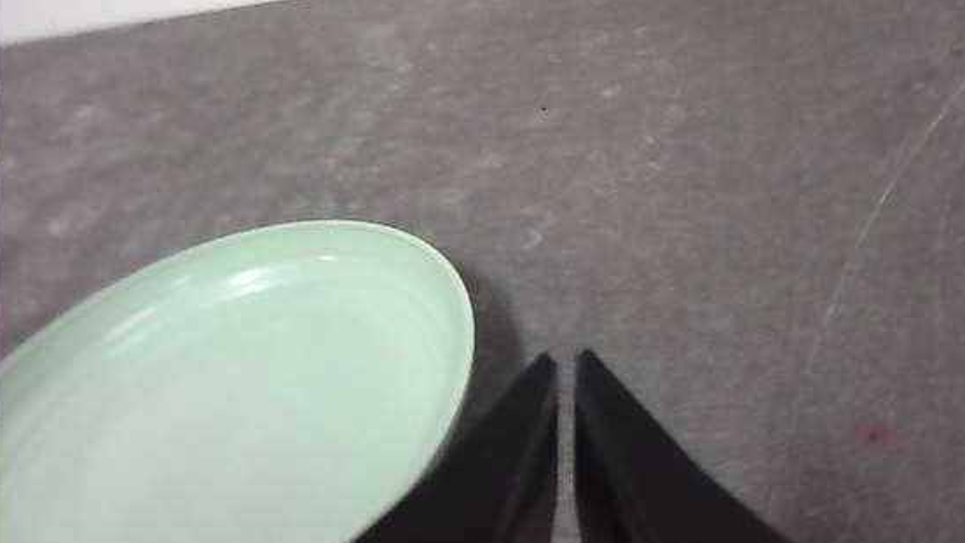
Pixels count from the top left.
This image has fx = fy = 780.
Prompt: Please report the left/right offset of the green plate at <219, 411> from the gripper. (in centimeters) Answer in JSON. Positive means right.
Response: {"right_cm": -12.9}

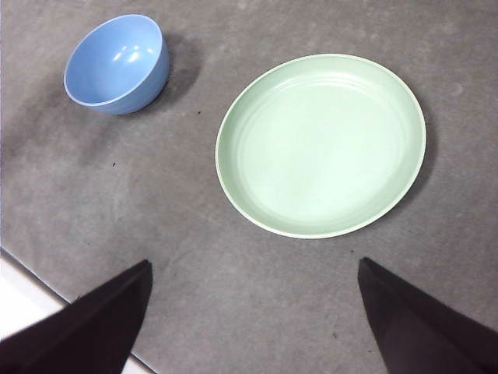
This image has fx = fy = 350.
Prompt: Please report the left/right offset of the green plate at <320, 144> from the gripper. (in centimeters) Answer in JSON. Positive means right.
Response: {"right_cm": 6.7}

